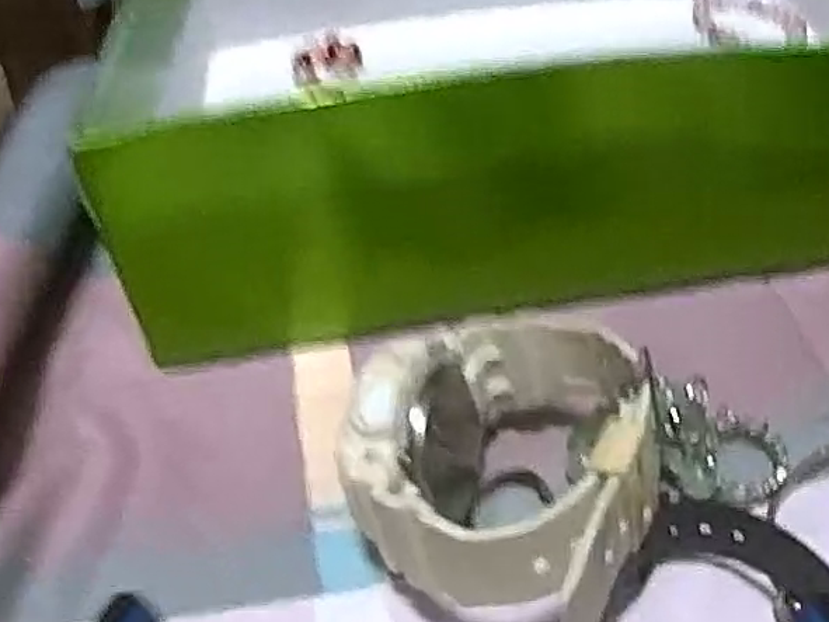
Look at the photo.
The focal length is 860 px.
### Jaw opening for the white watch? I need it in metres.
0.059 meters

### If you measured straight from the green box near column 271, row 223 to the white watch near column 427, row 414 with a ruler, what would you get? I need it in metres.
0.064 meters

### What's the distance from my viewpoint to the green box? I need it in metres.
0.195 meters

